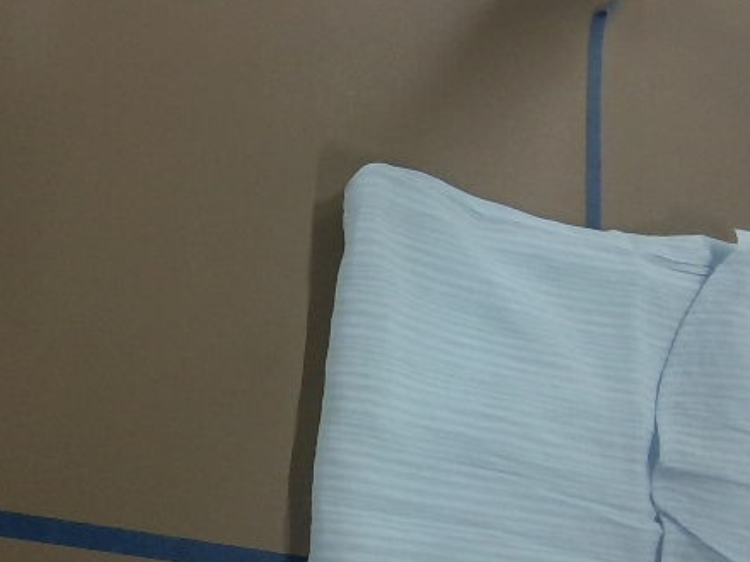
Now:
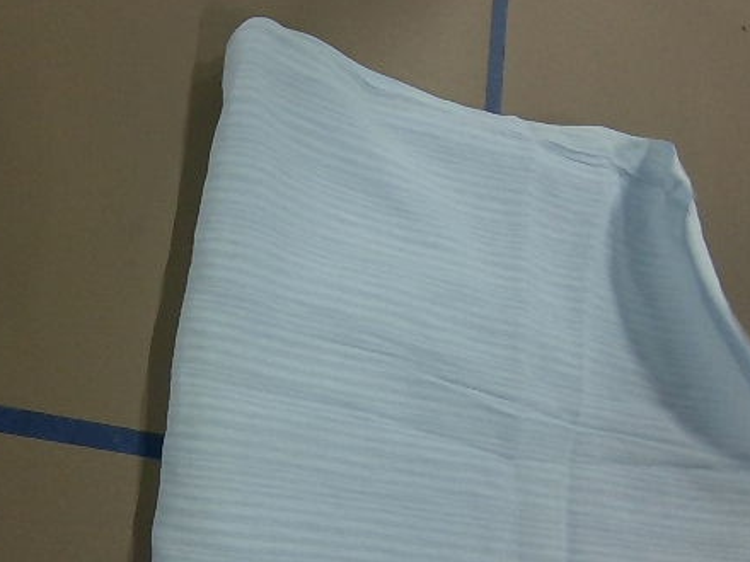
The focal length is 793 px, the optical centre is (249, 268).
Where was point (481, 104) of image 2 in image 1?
[582, 218]
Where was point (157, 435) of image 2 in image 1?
[300, 557]
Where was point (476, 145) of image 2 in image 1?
[581, 262]
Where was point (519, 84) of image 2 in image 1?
[617, 193]
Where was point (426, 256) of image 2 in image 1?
[541, 374]
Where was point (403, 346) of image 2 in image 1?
[523, 464]
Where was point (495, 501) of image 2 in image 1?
out of view
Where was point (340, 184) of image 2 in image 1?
[455, 309]
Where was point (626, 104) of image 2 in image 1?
[723, 210]
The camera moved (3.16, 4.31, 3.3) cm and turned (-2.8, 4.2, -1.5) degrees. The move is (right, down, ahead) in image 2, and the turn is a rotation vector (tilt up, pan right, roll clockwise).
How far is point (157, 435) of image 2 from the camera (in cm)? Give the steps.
In image 1: (300, 557)
Lens distortion: small
Without the rotation = (300, 557) rotated by (2.8, -4.2, 1.5) degrees = (234, 514)
Parallax in y = 514 - 435 = 79 px
Pixels from centre = 514 - 268 = 246 px
Depth = (focal length × move down - pixels from centre × move ahead) / parallax = (793 × 4.31 - 246 × 3.3) / 79 = (3417.83 - 811.8) / 79 = 2606.03 / 79 = 33.0 cm
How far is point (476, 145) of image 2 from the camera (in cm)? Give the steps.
In image 1: (581, 262)
Lens distortion: small
Without the rotation = (581, 262) rotated by (2.8, -4.2, 1.5) degrees = (516, 232)
Parallax in y = 232 - 145 = 87 px
Pixels from centre = 232 - 268 = -36 px
Depth = (focal length × move down - pixels from centre × move ahead) / parallax = (793 × 4.31 - (-36) × 3.3) / 87 = (3417.83 - (-118.8)) / 87 = 3536.63 / 87 = 40.7 cm
